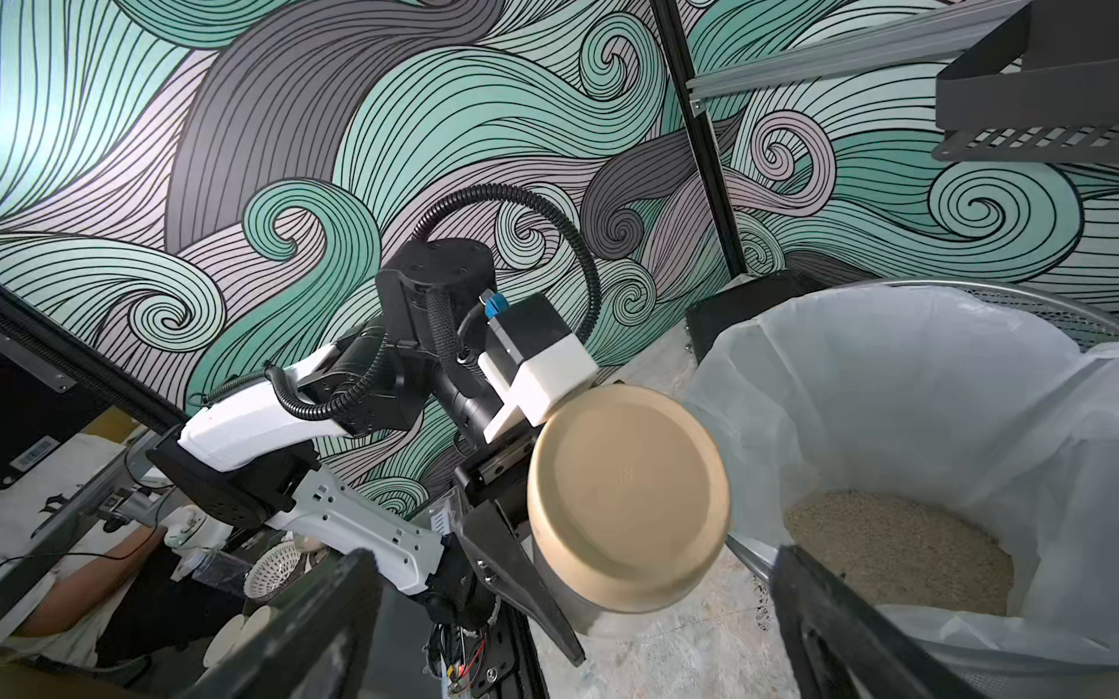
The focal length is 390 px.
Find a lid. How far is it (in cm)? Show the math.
Location: (630, 502)
Endpoints: (534, 542), (719, 455)
Size in pixels = √((719 − 534)² + (542 − 455)²) = 204 px
Real size ≈ 7.8 cm
Distance from the camera = focal length × real size / size in pixels = 390 × 7.8 / 204 = 14.9 cm
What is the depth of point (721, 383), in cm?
34.2
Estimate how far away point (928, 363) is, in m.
0.331
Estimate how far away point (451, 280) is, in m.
0.228
